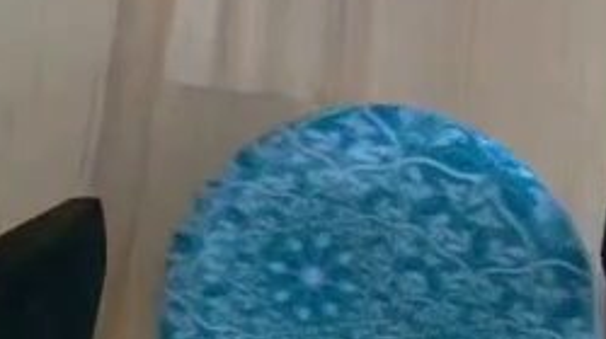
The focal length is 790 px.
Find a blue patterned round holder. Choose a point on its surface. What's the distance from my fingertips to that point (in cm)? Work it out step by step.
Where the fingertips would meet: pixel (369, 229), depth ~ 10.9 cm
Blue patterned round holder: pixel (379, 311), depth ~ 9.9 cm
Forward = object depth - fingertip depth = 9.9 - 10.9 = -1.0 cm
Right of the fingertips ~ 0.0 cm
Down from the fingertips ~ 0.9 cm
Straight-line distance = sqrt(forward**2 + right**2 + down**2) = sqrt((-1.0)**2 + 0.0**2 + 0.9**2) = 1.3 cm
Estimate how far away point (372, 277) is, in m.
0.100
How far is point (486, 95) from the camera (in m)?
0.147
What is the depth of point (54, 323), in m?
0.089
